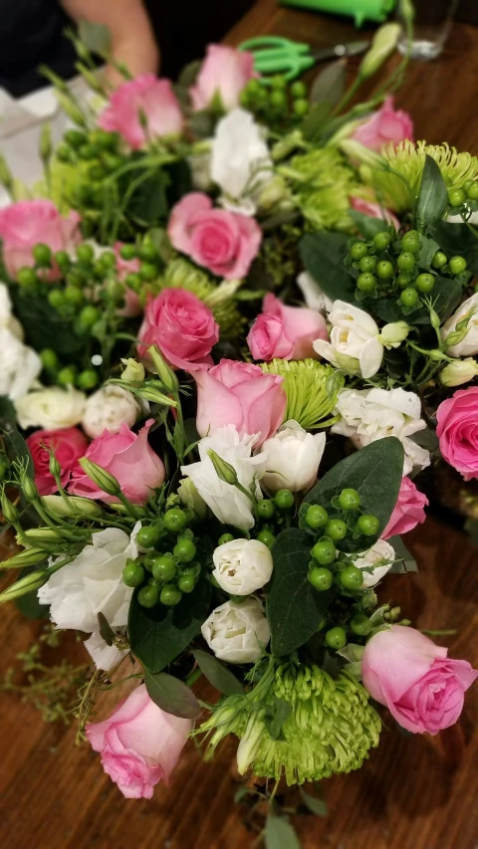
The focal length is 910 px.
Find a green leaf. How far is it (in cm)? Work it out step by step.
Pixel: (293, 593)
Opposite edges: (291, 653), (293, 528)
Span in pixels = √((293 − 291)² + (653 − 528)²) = 125 px
Real span ≈ 6.6 cm
Distance from the camera = focal length × real span ÷ span in pixels = 910 × 6.6 ÷ 125 = 48.0 cm
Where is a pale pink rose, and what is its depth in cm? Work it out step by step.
Pixel: (138, 743)
Opposite edges: (128, 798), (144, 685)
Span in pixels = √((144 − 128)² + (798 − 685)²) = 114 px
Real span ≈ 6.3 cm
Distance from the camera = focal length × real span ÷ span in pixels = 910 × 6.3 ÷ 114 = 50.3 cm
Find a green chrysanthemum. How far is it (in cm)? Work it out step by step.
Pixel: (308, 390)
Opposite edges: (283, 359), (333, 423)
Span in pixels = √((333 − 283)² + (423 − 359)²) = 81 px
Real span ≈ 4.6 cm
Distance from the camera = focal length × real span ÷ span in pixels = 910 × 4.6 ÷ 81 = 51.7 cm
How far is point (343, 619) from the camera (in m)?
0.509
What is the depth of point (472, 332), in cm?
50.8
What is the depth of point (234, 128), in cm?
71.6
